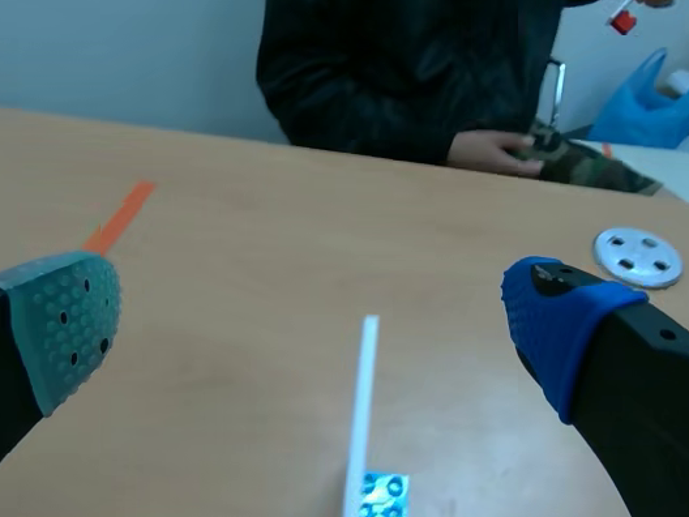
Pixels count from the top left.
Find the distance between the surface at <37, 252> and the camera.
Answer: 45.7 cm
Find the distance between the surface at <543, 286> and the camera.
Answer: 10.2 cm
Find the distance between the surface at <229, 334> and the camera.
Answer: 39.6 cm
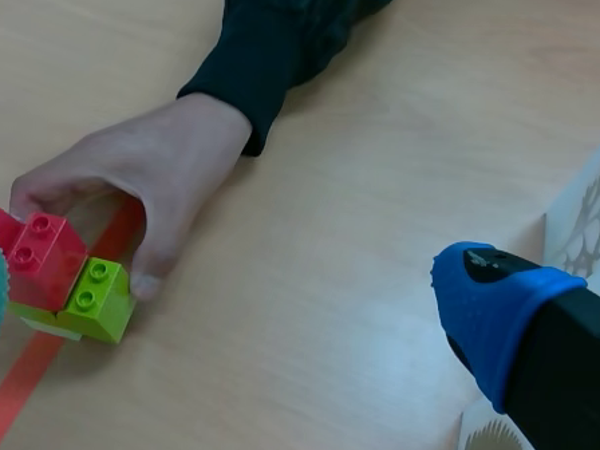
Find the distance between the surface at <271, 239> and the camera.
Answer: 34.5 cm
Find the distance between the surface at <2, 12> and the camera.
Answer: 47.0 cm
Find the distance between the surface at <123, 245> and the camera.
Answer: 34.4 cm
